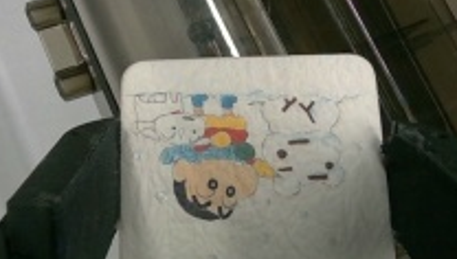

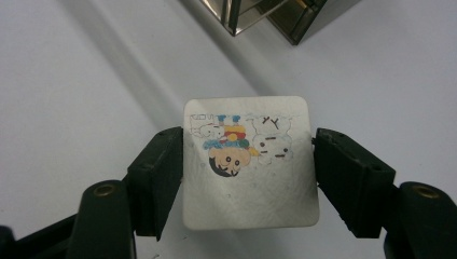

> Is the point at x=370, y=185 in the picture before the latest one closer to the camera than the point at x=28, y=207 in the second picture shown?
Yes
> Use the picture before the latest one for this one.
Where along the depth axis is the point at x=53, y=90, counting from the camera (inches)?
8.8
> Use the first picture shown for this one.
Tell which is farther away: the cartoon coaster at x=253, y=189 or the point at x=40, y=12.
point at x=40, y=12
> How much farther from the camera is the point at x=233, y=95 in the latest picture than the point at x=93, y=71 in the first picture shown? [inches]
0.9
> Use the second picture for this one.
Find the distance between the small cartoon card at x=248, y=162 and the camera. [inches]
3.5
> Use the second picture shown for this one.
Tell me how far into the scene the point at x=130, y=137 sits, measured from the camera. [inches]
5.7
